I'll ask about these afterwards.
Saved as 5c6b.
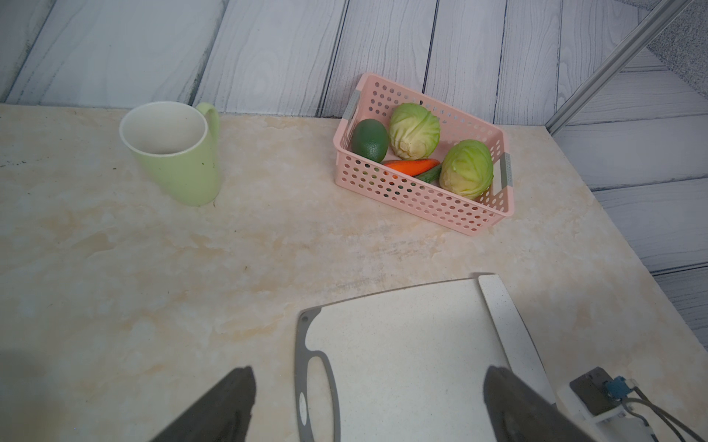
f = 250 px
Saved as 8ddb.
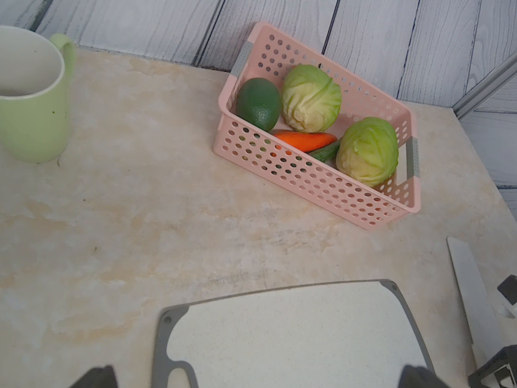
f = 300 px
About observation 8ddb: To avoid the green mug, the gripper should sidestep right.
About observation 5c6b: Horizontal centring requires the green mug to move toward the right.
